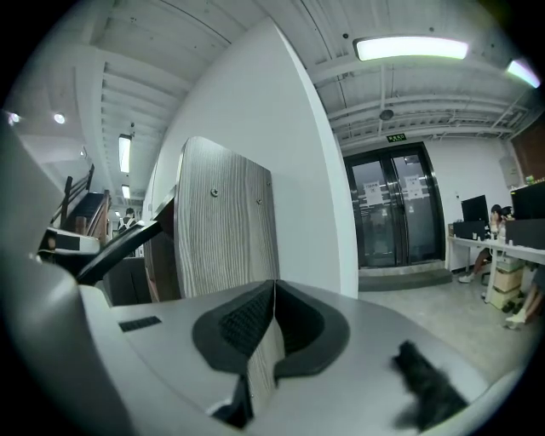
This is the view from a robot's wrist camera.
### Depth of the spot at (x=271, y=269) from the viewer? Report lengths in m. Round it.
0.17 m.

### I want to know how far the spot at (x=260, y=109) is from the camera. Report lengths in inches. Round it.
9 in.

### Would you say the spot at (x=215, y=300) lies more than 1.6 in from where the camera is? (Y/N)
Y.

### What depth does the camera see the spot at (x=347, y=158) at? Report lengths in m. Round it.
2.49 m.

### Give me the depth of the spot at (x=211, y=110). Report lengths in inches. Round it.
15 in.

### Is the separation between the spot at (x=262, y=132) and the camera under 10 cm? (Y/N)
N.

